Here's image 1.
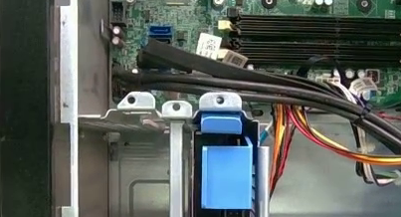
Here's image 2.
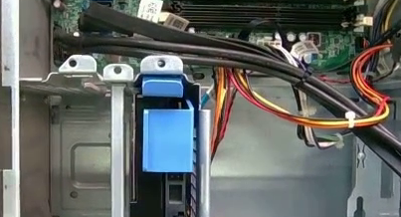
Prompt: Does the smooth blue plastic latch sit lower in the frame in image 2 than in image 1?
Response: No.

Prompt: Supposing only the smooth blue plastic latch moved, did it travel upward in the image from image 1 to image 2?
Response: Yes.

